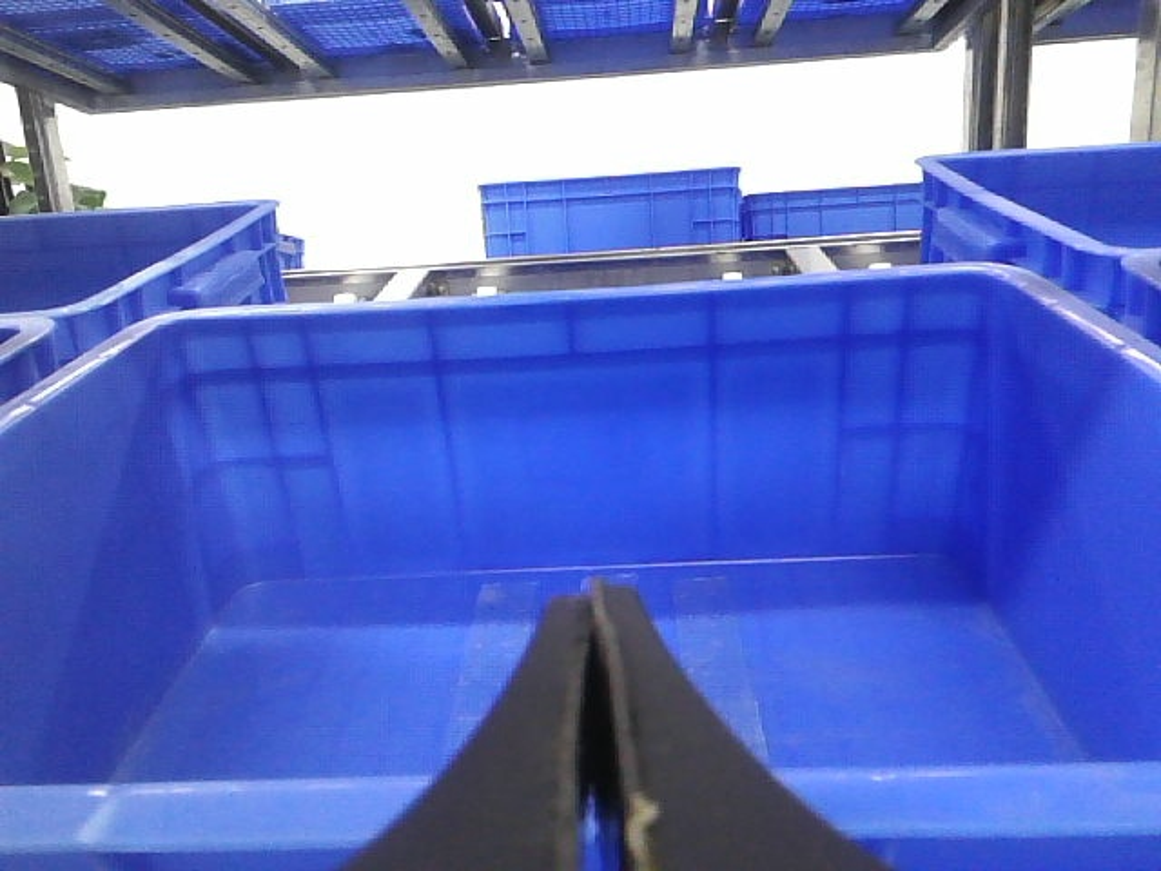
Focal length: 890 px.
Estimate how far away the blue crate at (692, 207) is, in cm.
133.2
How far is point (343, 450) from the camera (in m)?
0.457
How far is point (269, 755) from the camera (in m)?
0.379
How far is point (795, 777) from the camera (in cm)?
17.1
